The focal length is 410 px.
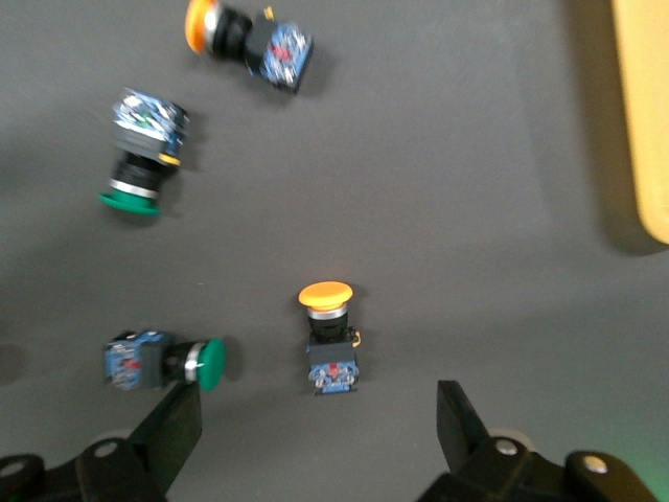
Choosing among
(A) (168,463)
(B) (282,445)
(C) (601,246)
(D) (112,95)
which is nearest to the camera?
(A) (168,463)

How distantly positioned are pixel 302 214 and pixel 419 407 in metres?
0.188

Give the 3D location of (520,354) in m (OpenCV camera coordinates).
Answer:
(0.152, 0.084, 0.334)

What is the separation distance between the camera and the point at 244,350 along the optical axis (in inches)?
12.81

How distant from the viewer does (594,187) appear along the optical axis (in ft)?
1.012

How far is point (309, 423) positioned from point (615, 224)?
11.55 inches

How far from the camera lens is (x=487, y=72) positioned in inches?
11.48

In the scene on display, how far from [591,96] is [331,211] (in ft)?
0.687

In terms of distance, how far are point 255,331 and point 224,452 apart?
11.3 centimetres

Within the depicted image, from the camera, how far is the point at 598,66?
0.292 m

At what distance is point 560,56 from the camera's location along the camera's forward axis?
290 mm

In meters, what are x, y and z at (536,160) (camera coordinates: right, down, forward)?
(0.151, -0.070, 0.304)

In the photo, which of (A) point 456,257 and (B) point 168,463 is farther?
(A) point 456,257

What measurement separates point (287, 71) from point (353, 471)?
1.059ft

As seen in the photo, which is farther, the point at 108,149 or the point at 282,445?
the point at 282,445

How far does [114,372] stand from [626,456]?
434 mm

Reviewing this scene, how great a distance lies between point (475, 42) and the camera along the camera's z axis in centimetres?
28.8

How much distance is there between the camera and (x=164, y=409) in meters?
0.127

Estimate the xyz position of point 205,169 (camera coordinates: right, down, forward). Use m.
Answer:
(-0.097, -0.061, 0.298)

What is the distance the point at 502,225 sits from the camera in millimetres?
313

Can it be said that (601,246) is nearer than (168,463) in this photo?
No

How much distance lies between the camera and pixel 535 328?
1.083 ft

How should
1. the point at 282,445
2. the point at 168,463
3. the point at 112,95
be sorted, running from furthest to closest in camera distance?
the point at 282,445 → the point at 112,95 → the point at 168,463
